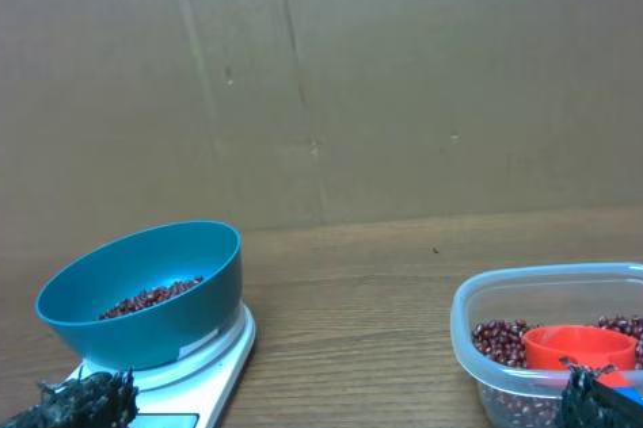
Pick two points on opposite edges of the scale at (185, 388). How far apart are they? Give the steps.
Physical span ≈ 7.4 cm
Edges: (136, 371), (222, 411)
Span in the image = √((222 − 136)² + (411 − 371)²) = 95 px
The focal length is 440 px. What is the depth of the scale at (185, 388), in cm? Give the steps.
Distance = focal length × physical span ÷ span in the image = 440 × 7.4 ÷ 95 = 34.3 cm
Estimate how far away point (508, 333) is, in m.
0.33
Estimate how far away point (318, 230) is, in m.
0.64
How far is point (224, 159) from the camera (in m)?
0.64
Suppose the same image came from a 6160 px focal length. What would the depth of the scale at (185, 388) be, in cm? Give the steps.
Distance = focal length × physical span ÷ span in the image = 6160 × 7.4 ÷ 95 = 479.8 cm
